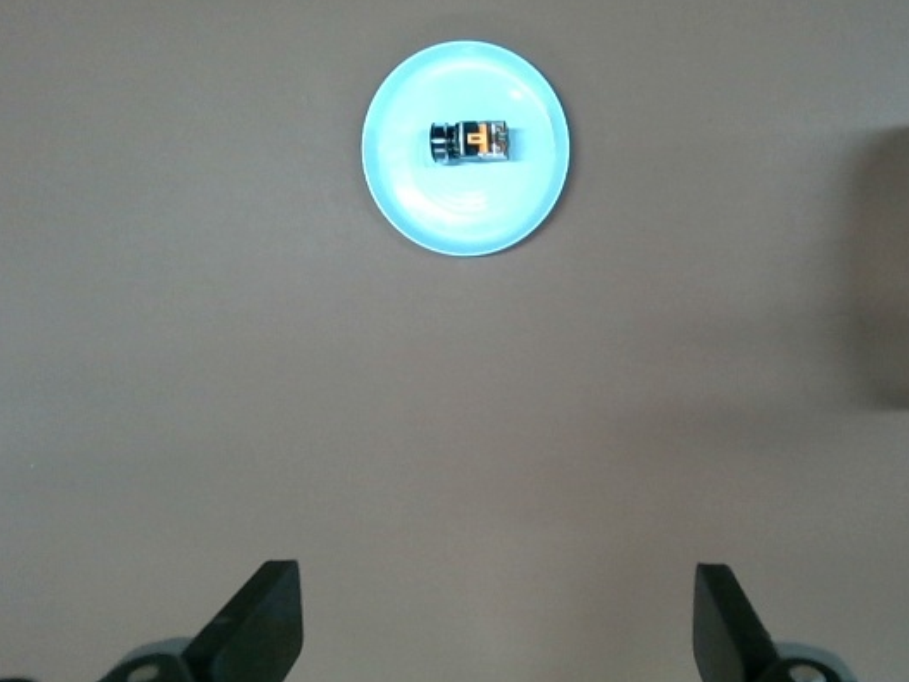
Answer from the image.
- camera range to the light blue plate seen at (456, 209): 613 mm
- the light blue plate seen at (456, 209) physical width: 184 mm
